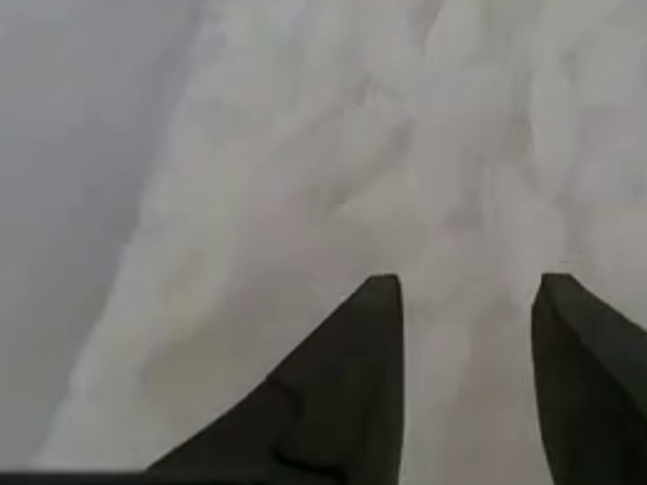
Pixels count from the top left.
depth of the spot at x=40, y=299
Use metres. ~0.167 m
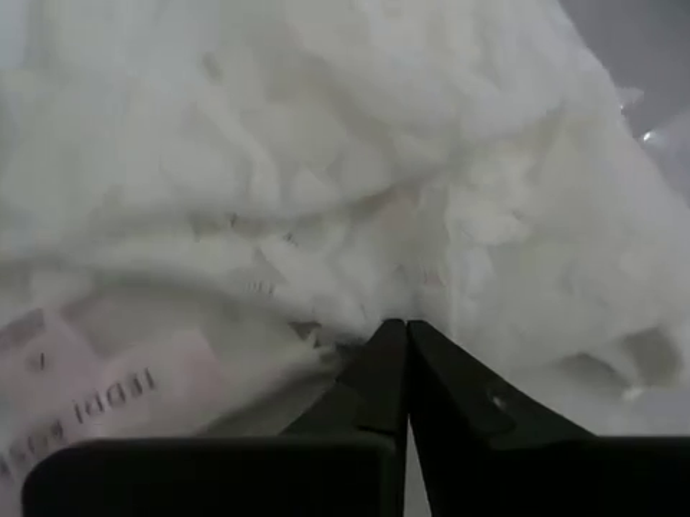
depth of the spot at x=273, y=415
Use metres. ~0.108 m
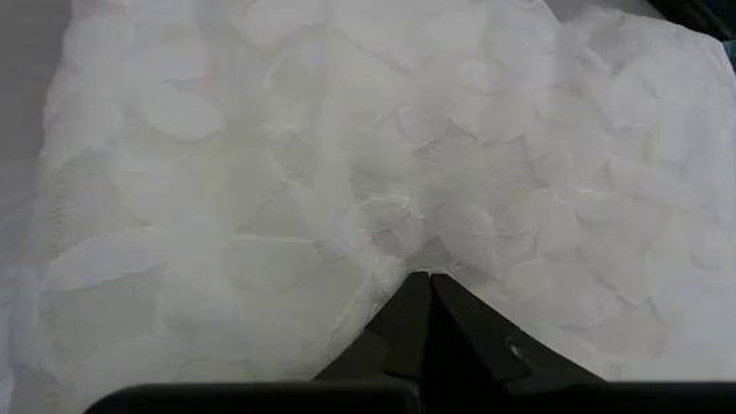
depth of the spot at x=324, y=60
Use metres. ~0.134 m
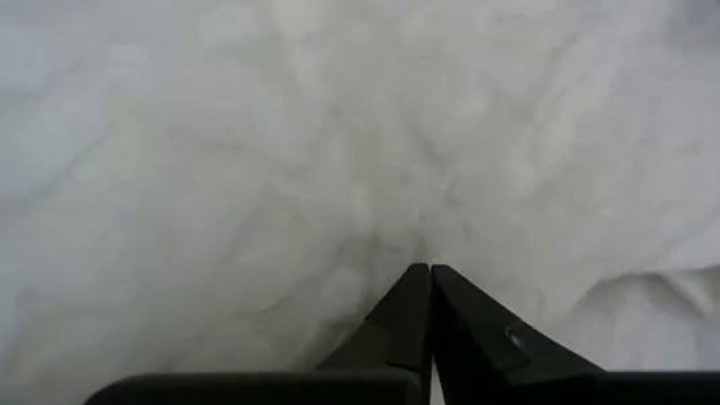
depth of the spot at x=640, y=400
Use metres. ~0.033 m
